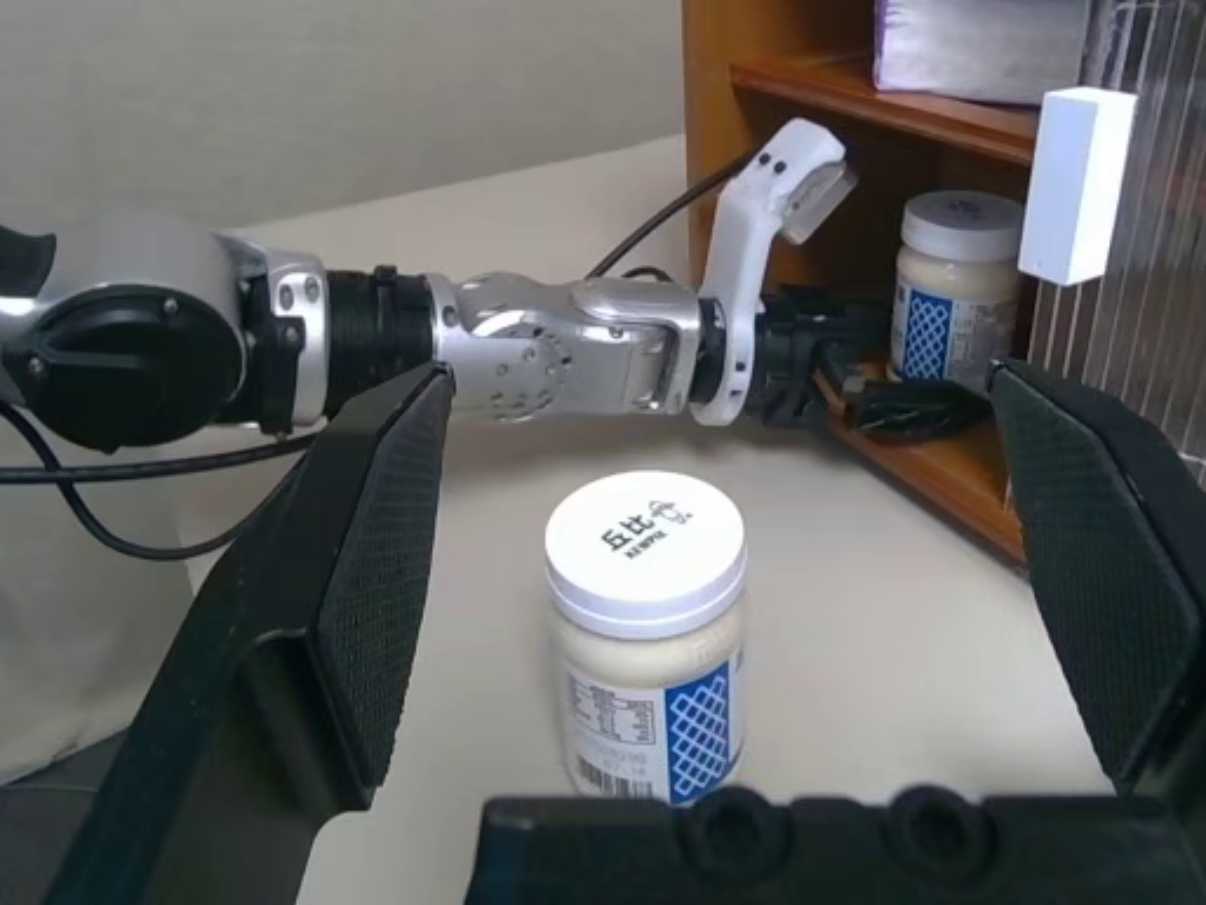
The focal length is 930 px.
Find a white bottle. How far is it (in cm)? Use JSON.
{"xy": [645, 546], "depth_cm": 25.7}
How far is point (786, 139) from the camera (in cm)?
38.0
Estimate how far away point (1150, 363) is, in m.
0.295
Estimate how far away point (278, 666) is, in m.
0.067
